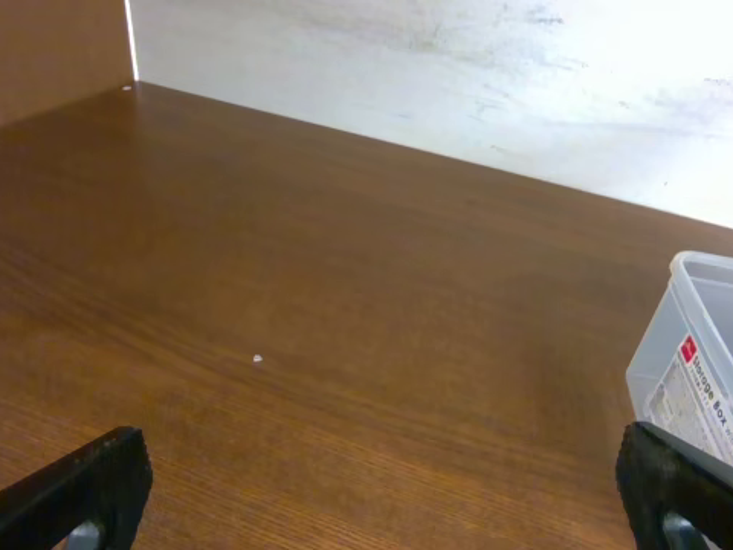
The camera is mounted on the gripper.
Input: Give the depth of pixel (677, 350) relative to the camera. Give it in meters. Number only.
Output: 0.269
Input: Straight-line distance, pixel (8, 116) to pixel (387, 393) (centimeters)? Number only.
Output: 55.1
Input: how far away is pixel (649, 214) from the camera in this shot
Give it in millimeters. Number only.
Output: 555
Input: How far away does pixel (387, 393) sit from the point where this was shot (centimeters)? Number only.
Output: 31.3
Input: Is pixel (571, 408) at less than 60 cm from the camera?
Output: Yes
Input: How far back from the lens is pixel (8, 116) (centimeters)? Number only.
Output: 57.2
